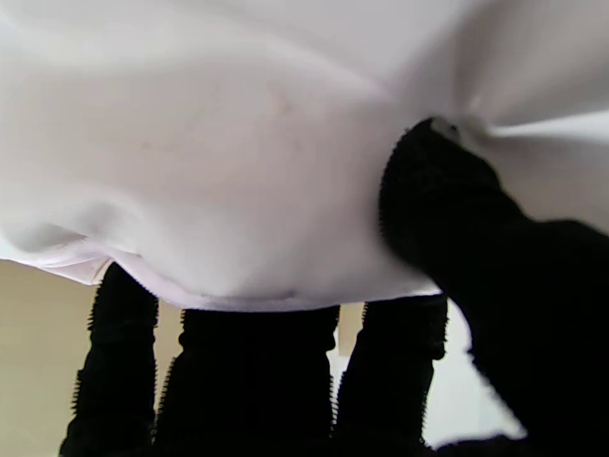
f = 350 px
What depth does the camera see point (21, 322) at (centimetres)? 24.3 cm
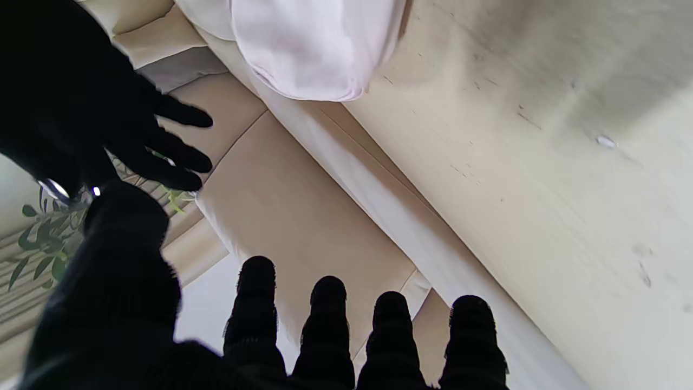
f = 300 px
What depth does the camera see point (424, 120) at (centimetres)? 32.9 cm
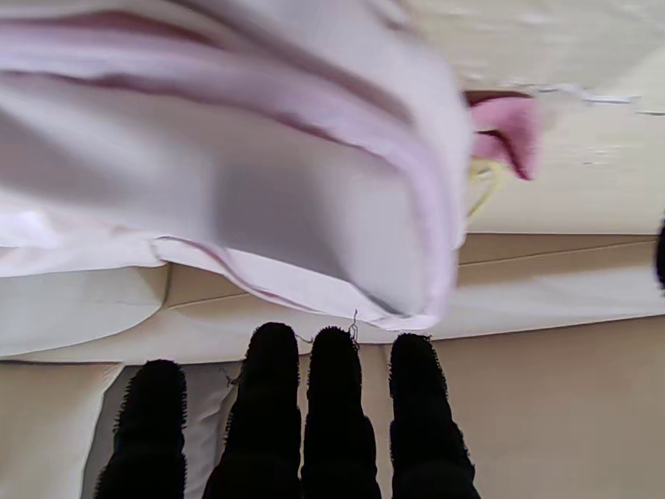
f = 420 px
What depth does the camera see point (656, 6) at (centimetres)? 10.0 cm
